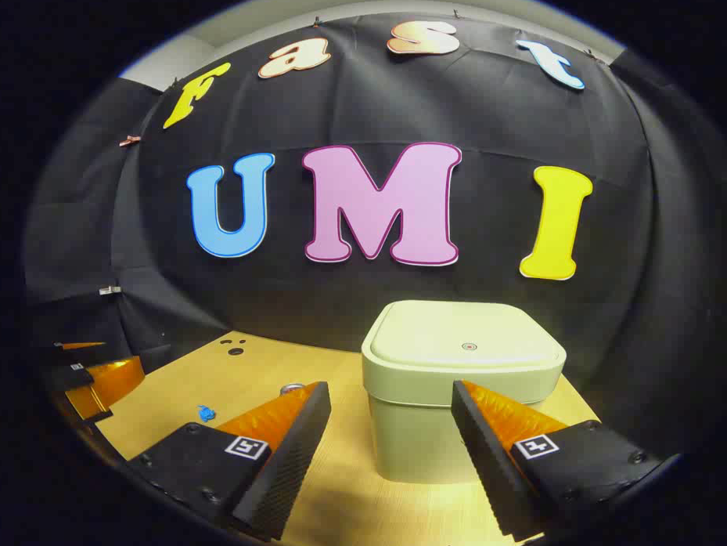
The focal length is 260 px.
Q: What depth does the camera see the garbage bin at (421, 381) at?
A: Maybe 6.8in.
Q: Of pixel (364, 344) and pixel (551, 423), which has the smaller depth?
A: Pixel (551, 423) is closest.
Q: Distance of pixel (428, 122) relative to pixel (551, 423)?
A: About 22.7in apart.
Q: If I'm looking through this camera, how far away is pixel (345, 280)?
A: About 23.8in.
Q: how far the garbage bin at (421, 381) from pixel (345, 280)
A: ~17.6in
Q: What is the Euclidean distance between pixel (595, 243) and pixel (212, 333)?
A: It's about 49.8in.
